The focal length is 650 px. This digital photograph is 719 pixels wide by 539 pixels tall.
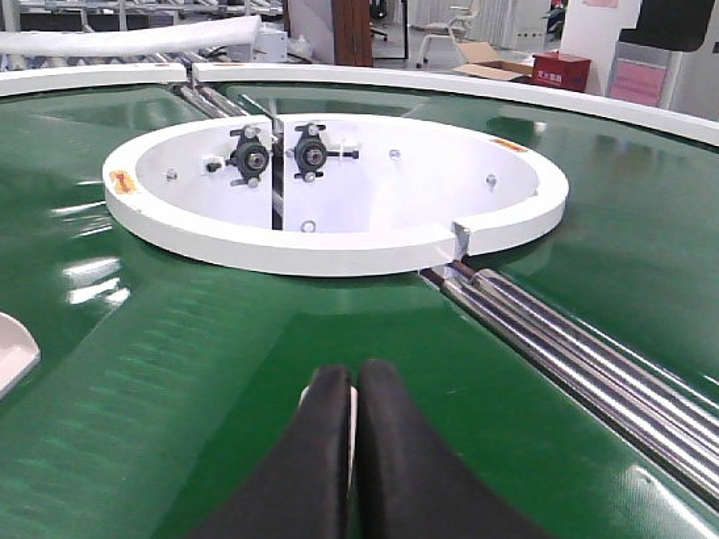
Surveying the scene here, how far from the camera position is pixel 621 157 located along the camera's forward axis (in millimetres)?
1198

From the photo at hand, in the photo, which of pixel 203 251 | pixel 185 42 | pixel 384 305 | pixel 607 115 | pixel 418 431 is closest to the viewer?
pixel 418 431

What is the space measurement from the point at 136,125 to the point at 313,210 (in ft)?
1.174

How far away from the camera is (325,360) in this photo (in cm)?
54.6

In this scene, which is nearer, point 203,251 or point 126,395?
point 126,395

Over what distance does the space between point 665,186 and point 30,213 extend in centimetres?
92.8

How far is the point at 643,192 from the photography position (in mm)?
1016

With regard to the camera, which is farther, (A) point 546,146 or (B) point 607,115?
(B) point 607,115

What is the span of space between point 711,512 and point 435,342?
0.780 feet

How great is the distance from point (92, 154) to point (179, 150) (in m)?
0.139

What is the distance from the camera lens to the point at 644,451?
47.4 cm

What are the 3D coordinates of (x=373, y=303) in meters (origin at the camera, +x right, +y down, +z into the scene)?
(0.014, 0.033, 0.638)

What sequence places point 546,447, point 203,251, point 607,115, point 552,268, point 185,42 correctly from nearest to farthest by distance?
1. point 546,447
2. point 203,251
3. point 552,268
4. point 607,115
5. point 185,42

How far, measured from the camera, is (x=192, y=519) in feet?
1.284

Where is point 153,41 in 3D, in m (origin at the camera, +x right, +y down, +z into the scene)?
(-0.599, -0.664, 1.867)

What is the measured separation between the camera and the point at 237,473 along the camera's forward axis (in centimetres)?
42.7

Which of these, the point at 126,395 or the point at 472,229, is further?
the point at 472,229

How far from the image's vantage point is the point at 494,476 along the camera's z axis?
0.439 metres

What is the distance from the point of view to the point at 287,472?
8.3 cm

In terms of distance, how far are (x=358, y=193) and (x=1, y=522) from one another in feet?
2.936

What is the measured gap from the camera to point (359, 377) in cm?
11.0

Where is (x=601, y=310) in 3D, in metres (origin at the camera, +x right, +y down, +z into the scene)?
(0.243, 0.041, 0.663)

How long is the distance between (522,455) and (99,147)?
849mm
